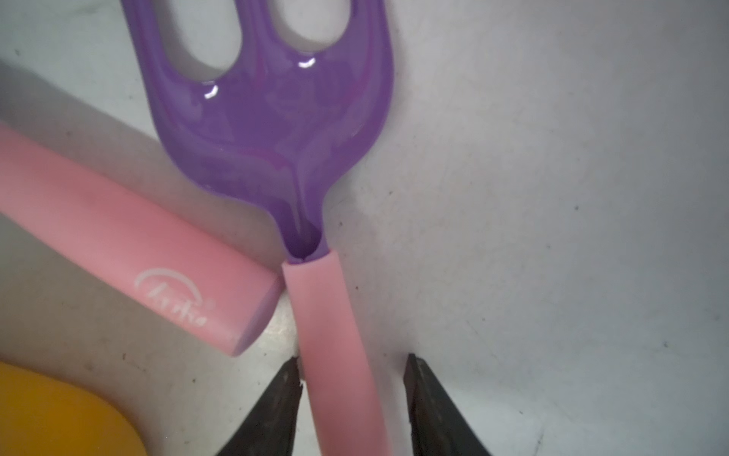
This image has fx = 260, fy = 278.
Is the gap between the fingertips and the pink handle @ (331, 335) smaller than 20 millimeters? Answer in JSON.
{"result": false}
